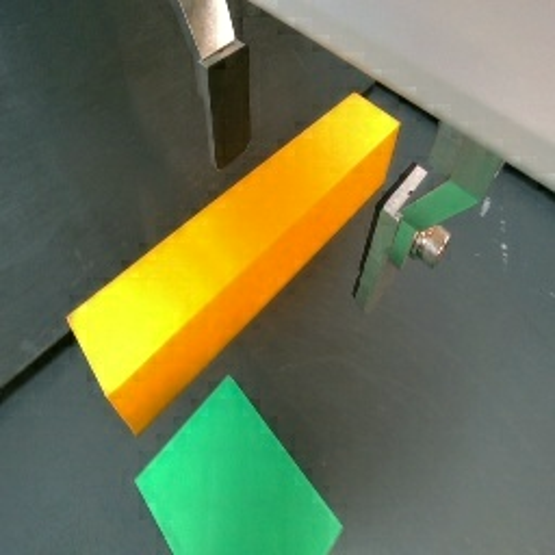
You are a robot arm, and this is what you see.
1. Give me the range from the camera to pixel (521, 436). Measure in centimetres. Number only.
16.1
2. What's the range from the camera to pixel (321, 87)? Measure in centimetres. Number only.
25.7
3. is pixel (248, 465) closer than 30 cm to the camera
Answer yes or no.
yes
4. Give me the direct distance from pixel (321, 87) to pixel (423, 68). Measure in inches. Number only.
8.4
